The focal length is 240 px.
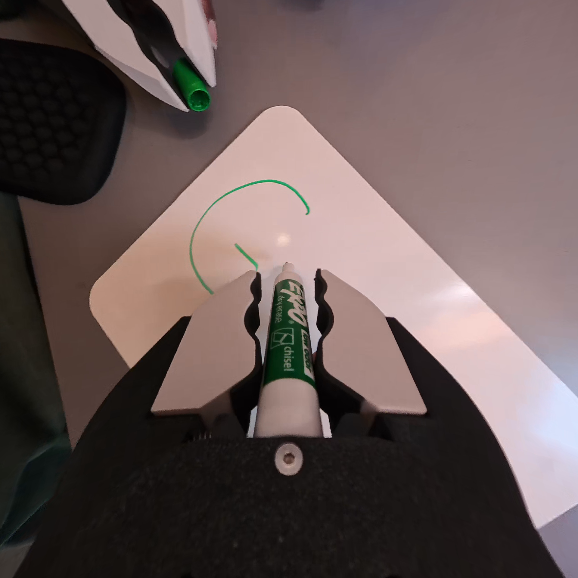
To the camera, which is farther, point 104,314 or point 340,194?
point 104,314

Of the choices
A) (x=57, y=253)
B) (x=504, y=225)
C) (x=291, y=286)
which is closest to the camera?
(x=291, y=286)

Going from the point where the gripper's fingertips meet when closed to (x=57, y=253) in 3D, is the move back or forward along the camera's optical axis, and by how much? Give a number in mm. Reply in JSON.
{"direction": "forward", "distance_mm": 72}

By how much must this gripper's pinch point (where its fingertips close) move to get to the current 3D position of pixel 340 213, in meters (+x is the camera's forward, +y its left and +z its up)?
(0.028, -0.037, 0.045)

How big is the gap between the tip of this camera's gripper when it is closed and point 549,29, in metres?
0.227

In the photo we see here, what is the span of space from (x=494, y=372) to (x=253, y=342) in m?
0.162

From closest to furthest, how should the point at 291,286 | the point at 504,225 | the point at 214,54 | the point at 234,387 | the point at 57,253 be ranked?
the point at 234,387, the point at 291,286, the point at 504,225, the point at 214,54, the point at 57,253

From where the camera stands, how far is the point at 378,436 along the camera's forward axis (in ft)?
0.207

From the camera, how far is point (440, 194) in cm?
16.2

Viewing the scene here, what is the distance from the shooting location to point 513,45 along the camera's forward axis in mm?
157

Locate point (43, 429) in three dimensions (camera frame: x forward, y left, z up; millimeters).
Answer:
(219, 222, -127)

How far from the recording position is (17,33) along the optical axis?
22.9 centimetres

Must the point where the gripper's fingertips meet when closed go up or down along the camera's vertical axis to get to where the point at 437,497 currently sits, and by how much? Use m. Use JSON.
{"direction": "down", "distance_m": 0.046}

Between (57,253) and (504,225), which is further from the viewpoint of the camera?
(57,253)

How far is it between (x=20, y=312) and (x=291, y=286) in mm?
251

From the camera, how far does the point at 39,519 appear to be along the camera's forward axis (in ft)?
0.800

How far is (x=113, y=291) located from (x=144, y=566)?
0.211 metres

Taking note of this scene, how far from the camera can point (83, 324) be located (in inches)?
8.24

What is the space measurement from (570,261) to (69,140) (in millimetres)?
367

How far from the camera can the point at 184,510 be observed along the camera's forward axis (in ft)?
0.140

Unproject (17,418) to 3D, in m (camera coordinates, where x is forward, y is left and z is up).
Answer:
(0.203, 0.228, -0.108)

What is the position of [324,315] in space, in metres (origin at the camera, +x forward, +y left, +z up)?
(0.100, -0.015, -0.011)

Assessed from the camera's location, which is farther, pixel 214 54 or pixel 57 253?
pixel 57 253

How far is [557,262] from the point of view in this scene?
0.490ft

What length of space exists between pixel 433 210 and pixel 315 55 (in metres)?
0.144

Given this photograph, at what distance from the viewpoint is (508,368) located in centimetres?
15.2

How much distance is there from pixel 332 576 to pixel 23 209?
334mm
